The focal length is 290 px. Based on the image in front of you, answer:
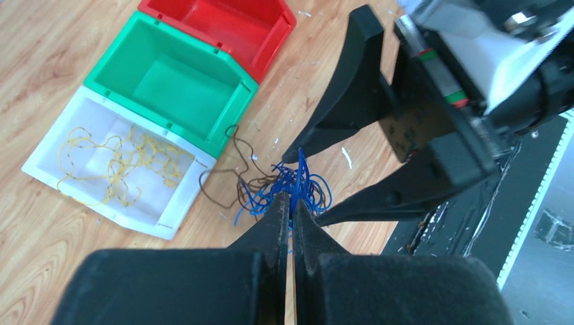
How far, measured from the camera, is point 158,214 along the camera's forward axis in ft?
1.325

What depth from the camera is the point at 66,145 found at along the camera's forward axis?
1.186 feet

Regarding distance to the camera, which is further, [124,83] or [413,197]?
[124,83]

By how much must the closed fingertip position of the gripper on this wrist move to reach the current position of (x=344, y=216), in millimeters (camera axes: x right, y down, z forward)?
(33, 13, 30)

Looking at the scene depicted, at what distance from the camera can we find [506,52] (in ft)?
0.336

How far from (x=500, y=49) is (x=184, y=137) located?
0.325 meters

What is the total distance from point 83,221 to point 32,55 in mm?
273

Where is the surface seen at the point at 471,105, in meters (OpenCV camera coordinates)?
(0.074, -0.025, 0.119)

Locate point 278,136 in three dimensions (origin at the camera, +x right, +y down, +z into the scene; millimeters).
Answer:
(-20, -43, 435)

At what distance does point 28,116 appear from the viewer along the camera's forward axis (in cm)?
42.6

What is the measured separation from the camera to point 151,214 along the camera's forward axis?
0.402 m

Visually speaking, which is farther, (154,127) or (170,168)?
(170,168)

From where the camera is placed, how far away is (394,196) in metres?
0.150

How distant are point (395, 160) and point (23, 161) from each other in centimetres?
53.9

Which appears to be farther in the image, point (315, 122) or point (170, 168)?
point (170, 168)

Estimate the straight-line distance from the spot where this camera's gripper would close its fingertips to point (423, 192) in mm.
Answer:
63

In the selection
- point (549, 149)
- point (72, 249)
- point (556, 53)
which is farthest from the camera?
point (549, 149)

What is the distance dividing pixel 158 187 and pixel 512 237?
51.1 cm

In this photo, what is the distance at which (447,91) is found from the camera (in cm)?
12.1

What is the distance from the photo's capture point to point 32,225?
1.304ft

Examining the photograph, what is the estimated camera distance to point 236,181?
16.53 inches

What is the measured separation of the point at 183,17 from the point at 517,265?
621 millimetres

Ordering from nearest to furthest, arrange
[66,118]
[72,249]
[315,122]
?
[315,122] < [66,118] < [72,249]

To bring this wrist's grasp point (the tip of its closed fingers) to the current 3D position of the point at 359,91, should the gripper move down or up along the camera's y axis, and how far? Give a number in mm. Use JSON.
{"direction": "up", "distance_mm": 62}

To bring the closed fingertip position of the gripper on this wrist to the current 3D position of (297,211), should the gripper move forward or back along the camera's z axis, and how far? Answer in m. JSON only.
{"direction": "back", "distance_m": 0.030}

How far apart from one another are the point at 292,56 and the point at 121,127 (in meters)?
0.279

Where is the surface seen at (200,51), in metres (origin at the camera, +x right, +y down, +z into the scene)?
(-0.119, -0.148, 0.379)
